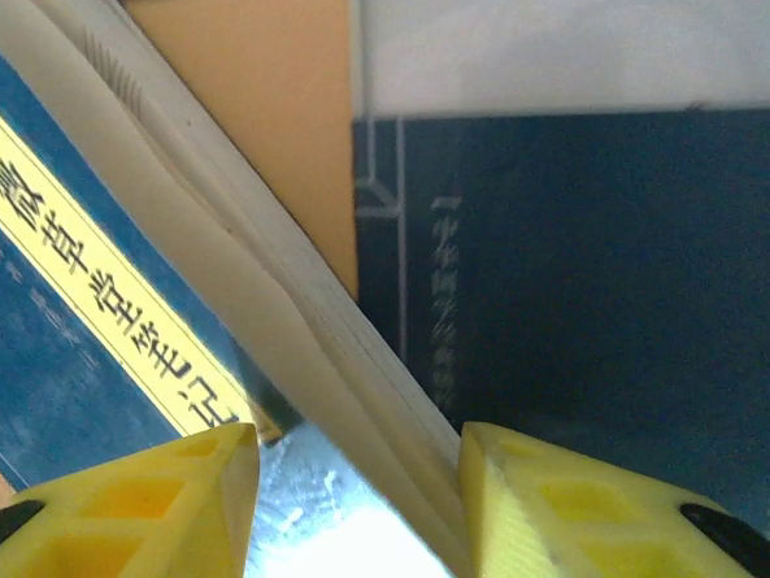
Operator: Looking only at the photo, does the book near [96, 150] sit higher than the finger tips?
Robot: Yes.
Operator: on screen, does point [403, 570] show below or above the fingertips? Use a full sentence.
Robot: Point [403, 570] appears below the fingertips in the image.
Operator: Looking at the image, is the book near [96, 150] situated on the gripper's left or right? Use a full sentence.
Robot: In the photo, the book near [96, 150] is found to the left of the gripper.
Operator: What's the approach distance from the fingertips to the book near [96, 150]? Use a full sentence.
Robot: Only counting the approach direction, the book near [96, 150] is forward of the fingertip plane by 1.9cm.
